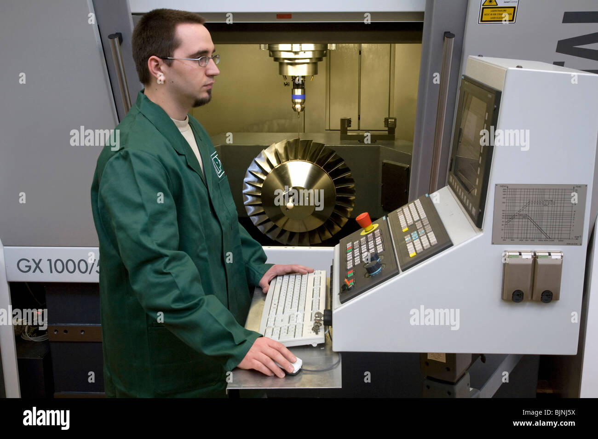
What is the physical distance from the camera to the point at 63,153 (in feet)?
6.89

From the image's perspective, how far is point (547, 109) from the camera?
3.43 feet

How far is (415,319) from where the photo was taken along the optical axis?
115 centimetres

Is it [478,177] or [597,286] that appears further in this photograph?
[597,286]

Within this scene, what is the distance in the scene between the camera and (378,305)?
115 cm

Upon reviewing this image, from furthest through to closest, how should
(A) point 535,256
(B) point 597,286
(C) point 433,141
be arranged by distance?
1. (C) point 433,141
2. (B) point 597,286
3. (A) point 535,256

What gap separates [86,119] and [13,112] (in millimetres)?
271

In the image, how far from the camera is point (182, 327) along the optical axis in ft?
3.76

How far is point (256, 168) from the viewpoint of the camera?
2.42 meters

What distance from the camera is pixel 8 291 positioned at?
220cm

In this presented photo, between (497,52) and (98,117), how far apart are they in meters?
1.44

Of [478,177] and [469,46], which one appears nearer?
[478,177]

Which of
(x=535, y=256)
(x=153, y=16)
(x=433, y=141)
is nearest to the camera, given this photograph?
(x=535, y=256)

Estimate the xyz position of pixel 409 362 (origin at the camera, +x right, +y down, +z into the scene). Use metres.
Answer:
(0.47, 0.61, 2.34)

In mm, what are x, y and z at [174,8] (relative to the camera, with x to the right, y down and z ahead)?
(-443, -752, 1960)

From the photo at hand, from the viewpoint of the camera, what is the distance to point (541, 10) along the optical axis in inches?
70.4

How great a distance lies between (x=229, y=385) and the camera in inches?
42.8

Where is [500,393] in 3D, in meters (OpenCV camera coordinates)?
(0.77, 0.67, 2.11)

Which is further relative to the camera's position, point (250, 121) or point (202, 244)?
point (250, 121)

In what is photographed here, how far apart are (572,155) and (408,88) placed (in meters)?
1.46

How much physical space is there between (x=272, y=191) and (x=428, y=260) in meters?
1.34

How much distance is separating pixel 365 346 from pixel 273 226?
1318 mm
